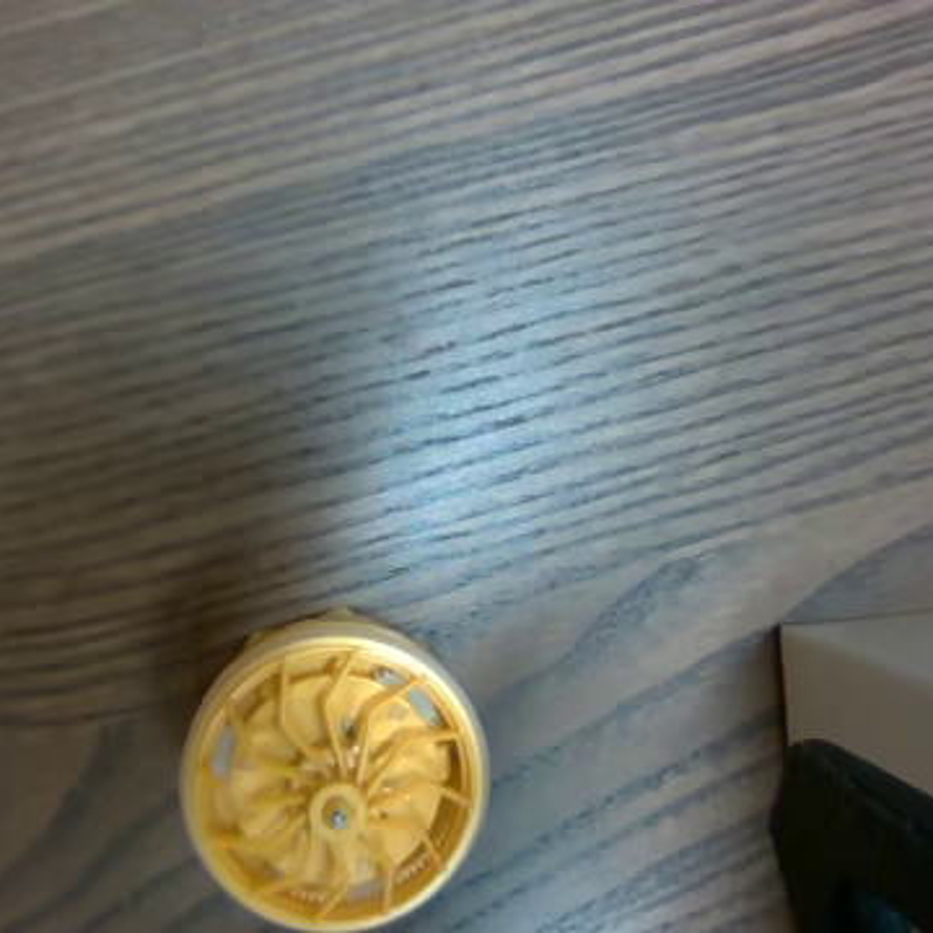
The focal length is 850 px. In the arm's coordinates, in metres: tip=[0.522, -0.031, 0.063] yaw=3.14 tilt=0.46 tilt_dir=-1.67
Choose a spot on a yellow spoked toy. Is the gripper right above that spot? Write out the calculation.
Yellow spoked toy: pixel (335, 755)
Going straight down, the gripper lands at: (353, 671)
Error right in the picture: about -0.003 m
Error up in the picture: about -0.014 m
Picture right, in the arm's axes = (cos(yaw), sin(yaw)) = (cos(3.14), sin(3.14)) = (-1.000, 0.002)
Picture up, in the arm's axes = (-sin(yaw), cos(yaw)) = (-0.002, -1.000)
Move = error right * picture right + error up * picture up = -0.003 * (-1.000, 0.002) + (-0.014) * (-0.002, -1.000) = (0.003, 0.014) m
Goal = tip + move = (0.522, -0.031) + (0.003, 0.014) = (0.525, -0.017) m
Length of the move = sqrt(0.003^2 + 0.014^2) = 0.014 m
Lined up (within 0.02 m)? 0.014 < 0.02, so yes
